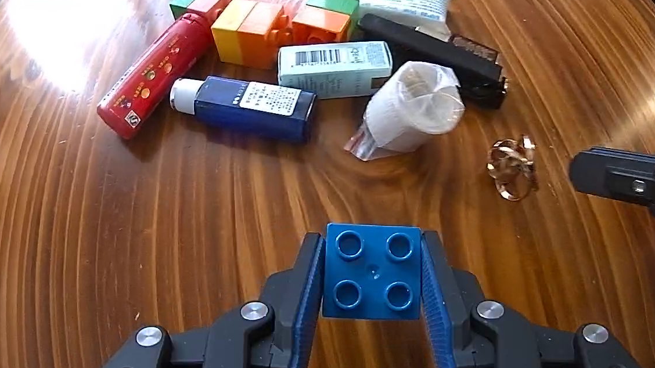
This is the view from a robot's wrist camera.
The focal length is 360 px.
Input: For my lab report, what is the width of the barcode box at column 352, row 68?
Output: approximately 0.032 m
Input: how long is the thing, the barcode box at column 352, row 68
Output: approximately 0.063 m
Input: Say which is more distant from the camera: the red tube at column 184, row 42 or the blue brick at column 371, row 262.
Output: the red tube
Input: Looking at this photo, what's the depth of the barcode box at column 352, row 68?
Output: approximately 0.194 m
